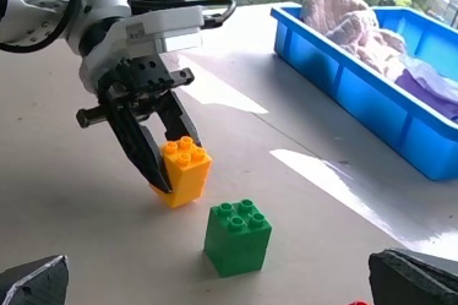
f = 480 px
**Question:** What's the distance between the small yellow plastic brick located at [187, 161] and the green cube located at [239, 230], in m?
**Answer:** 0.074 m

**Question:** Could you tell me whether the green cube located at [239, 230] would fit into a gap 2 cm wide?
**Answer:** No

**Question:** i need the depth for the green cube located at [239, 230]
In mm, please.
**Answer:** I'd say 308 mm.

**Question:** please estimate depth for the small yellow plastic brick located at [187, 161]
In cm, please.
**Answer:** The depth is 35.3 cm.

